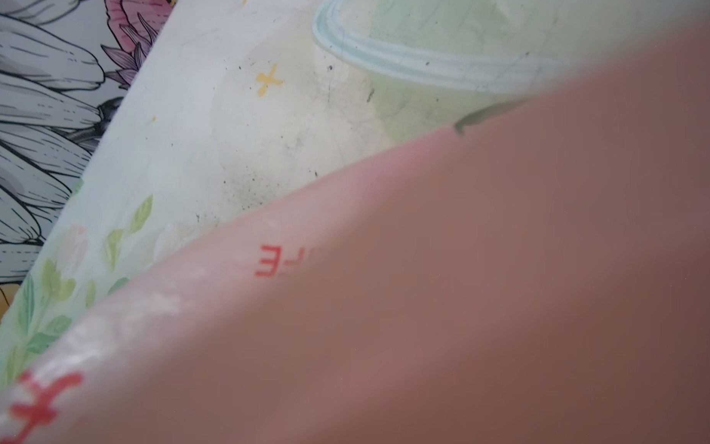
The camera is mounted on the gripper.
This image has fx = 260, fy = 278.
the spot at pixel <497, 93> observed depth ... 13 cm
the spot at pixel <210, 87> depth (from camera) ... 20 cm
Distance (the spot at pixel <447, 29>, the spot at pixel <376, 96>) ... 5 cm
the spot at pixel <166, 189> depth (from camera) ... 19 cm
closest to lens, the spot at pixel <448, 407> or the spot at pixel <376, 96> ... the spot at pixel <448, 407>
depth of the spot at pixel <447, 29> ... 15 cm
